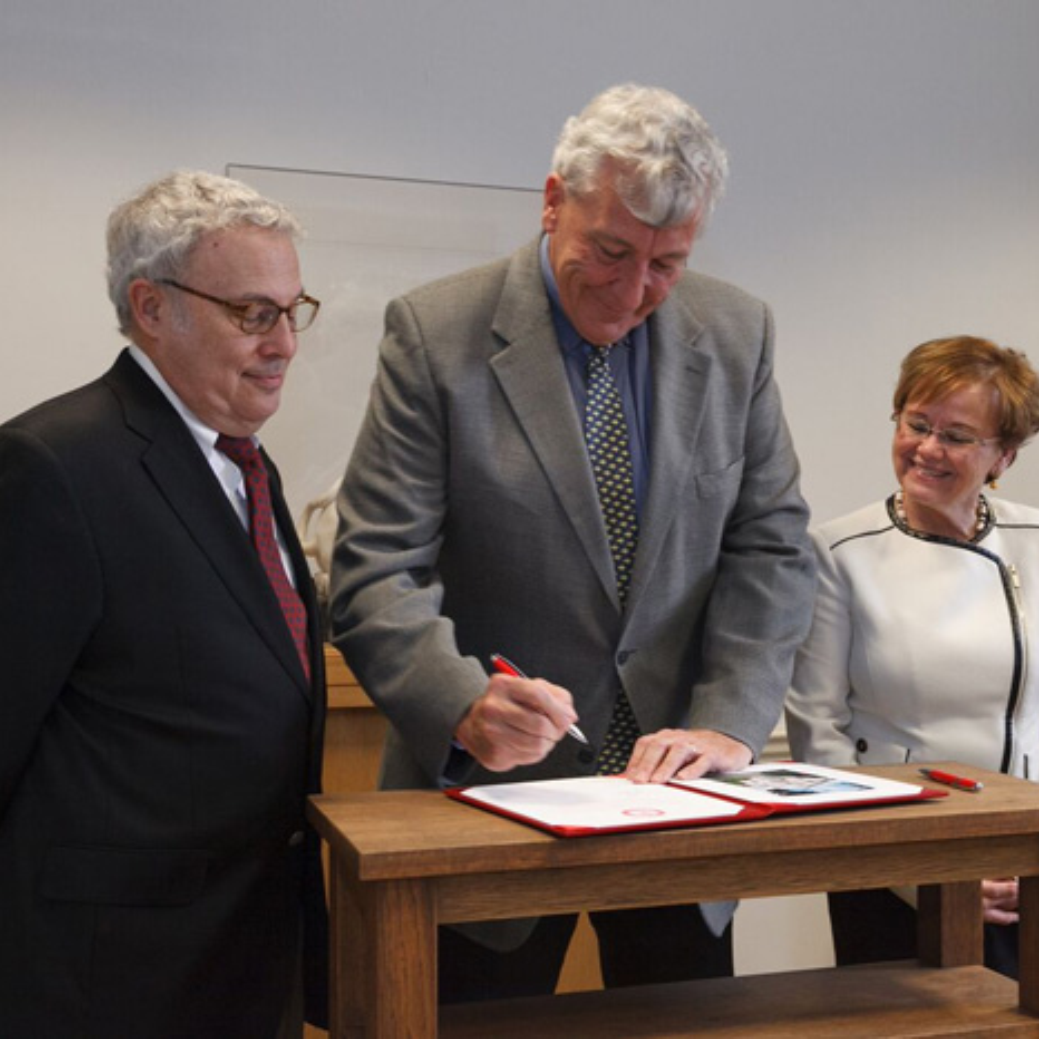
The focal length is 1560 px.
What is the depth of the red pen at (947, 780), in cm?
176.5
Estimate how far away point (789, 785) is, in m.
1.685
